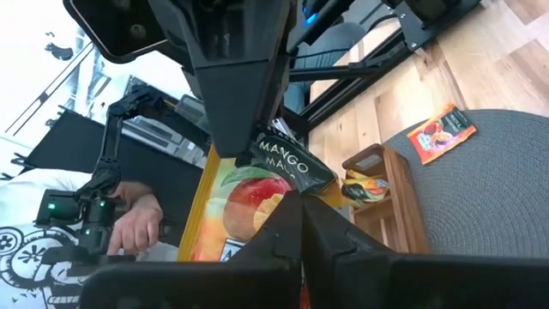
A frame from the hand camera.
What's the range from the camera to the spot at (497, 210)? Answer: 0.293 m.
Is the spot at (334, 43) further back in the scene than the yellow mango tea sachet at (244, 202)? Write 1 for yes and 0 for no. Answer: 1
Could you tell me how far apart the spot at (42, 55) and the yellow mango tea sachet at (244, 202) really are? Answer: 4.492 m.
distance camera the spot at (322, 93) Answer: 0.691 m.
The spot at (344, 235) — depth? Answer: 0.069 m.
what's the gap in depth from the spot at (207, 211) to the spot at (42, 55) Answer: 3.269 m.
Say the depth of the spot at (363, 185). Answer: 0.403 m.
